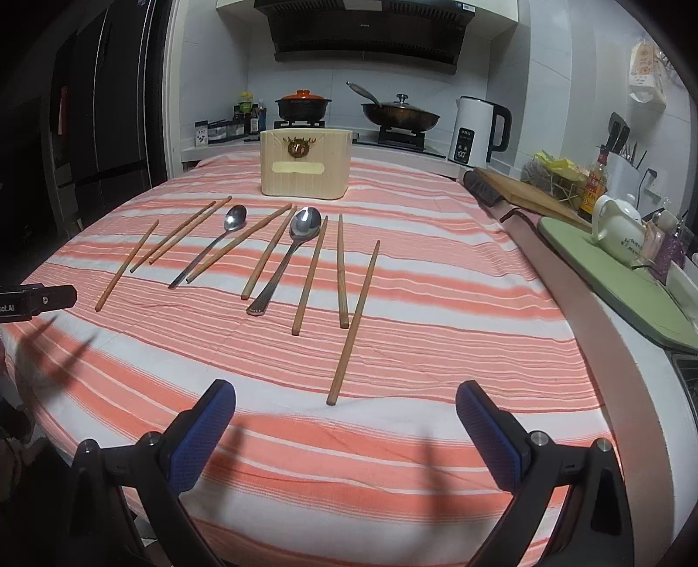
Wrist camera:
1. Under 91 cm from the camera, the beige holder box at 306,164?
yes
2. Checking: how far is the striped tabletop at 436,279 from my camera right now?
26.7 cm
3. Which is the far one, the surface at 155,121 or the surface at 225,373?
the surface at 155,121
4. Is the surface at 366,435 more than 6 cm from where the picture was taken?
yes
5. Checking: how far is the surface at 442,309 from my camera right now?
23.1 cm
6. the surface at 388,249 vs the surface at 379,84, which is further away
the surface at 379,84
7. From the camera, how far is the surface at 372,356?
18.4 cm
